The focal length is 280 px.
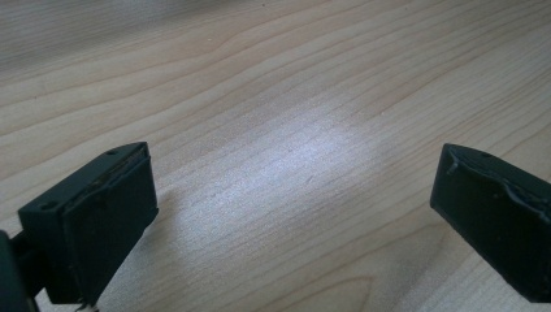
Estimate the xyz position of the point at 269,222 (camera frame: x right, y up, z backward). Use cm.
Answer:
(-0.2, -2.5, -10.8)

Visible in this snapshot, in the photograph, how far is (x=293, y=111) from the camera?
0.13 metres

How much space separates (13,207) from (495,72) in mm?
233

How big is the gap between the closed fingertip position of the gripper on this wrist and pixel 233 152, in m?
0.03

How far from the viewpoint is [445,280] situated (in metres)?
0.10

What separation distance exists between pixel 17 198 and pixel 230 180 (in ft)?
0.25

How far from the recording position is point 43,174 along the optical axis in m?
0.11

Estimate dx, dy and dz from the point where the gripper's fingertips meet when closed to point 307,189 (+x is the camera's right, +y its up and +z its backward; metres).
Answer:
(0.003, -0.006, -0.002)

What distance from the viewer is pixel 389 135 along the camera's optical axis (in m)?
0.13

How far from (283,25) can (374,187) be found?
9.9 centimetres

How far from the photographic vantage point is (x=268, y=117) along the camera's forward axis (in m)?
0.13

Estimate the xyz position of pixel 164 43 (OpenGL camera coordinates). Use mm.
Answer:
(-55, 56, -140)

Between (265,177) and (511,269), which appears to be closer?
(511,269)

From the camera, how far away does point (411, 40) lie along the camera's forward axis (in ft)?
0.52

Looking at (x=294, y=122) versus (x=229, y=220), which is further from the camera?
(x=294, y=122)

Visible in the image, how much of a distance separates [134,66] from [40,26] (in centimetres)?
5.2

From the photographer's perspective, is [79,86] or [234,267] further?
[79,86]

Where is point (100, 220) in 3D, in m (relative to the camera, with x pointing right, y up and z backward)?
(-0.038, -0.014, -0.061)

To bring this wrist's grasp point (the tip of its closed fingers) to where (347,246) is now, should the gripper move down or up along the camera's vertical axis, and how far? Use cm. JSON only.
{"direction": "down", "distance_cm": 2.7}

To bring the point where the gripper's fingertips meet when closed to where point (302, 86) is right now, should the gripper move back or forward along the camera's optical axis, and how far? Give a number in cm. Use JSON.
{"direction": "forward", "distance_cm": 2.4}

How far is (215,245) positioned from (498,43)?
0.20 m

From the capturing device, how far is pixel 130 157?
74 mm

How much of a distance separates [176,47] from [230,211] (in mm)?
88

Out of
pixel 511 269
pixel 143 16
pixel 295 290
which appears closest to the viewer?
pixel 511 269

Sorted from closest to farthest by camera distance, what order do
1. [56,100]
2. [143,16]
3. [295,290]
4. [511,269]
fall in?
[511,269]
[295,290]
[56,100]
[143,16]

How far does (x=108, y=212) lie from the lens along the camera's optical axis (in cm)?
6.4

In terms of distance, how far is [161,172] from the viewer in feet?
0.37
